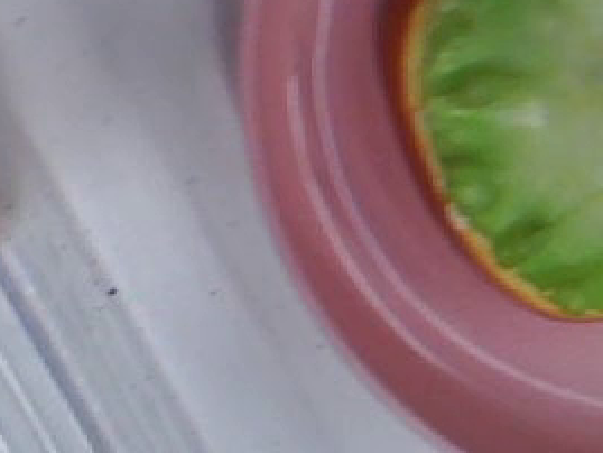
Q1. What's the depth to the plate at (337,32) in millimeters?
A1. 273

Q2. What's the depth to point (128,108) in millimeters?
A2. 279

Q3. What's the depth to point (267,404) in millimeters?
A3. 298

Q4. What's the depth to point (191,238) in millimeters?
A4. 288

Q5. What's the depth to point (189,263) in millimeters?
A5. 289

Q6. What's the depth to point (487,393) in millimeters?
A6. 286

